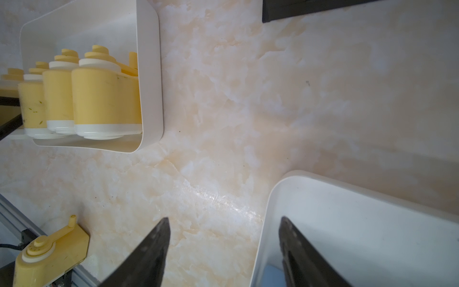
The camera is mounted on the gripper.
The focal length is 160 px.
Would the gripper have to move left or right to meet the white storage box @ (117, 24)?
left
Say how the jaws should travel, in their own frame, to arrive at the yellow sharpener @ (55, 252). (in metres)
left by 0.278, down by 0.185 and forward by 0.092
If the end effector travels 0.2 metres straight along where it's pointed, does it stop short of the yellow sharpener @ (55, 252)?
no
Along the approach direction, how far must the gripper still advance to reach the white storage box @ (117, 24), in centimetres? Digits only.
22.5
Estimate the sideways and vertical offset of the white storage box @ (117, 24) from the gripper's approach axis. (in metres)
left by 0.165 and up by 0.124
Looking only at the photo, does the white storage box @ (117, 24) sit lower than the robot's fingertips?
no
